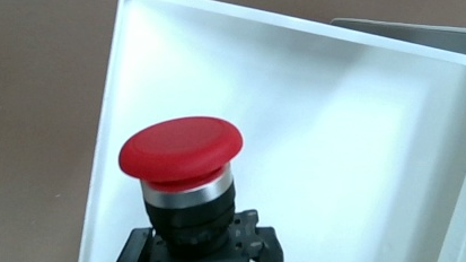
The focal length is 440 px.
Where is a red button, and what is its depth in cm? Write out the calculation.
Position in the image: (177, 156)
Opposite edges: (122, 169), (242, 139)
Size in pixels = √((242 - 122)² + (169 - 139)²) = 124 px
Actual size ≈ 3.9 cm
Distance = focal length · actual size / size in pixels = 440 · 3.9 / 124 = 13.8 cm
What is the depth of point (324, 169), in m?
0.257
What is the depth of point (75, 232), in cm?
41.2
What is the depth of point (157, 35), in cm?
22.6
